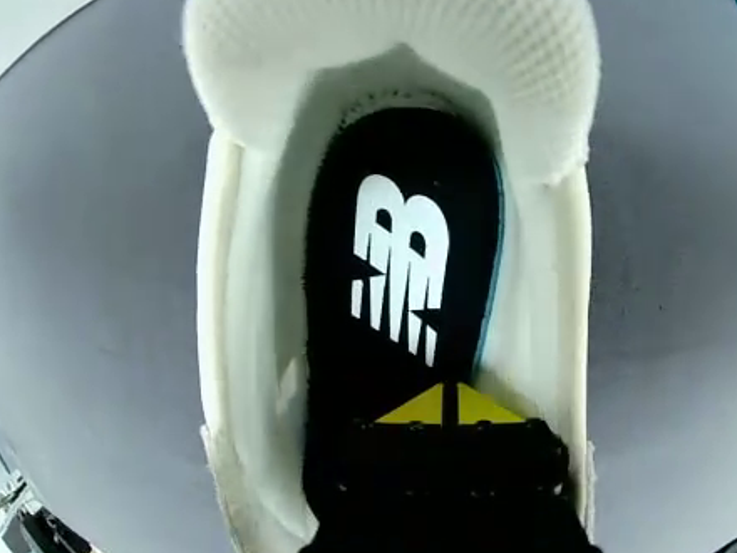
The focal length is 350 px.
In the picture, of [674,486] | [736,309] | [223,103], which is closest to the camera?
[223,103]

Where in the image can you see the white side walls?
(228, 349)

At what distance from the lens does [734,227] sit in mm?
116

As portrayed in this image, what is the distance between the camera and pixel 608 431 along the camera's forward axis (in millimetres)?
154

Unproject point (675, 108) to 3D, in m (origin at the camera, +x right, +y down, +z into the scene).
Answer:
(0.145, -0.084, 0.108)

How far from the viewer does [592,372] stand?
146 millimetres

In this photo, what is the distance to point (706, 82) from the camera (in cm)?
10.0

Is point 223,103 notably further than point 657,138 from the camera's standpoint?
No

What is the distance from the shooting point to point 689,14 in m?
0.09

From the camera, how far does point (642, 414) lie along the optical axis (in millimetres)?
150

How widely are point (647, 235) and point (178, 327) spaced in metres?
0.24

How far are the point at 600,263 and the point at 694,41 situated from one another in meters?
0.15

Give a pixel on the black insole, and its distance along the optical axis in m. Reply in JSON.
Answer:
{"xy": [402, 248], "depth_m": 0.111}

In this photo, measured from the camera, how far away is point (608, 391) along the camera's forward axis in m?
0.15

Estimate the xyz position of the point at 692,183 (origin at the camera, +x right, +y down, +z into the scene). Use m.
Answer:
(0.159, -0.046, 0.116)

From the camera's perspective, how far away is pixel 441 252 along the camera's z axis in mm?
109

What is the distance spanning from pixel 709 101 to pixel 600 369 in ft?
0.53

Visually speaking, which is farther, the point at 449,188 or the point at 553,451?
the point at 449,188

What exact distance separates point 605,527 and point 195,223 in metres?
0.34
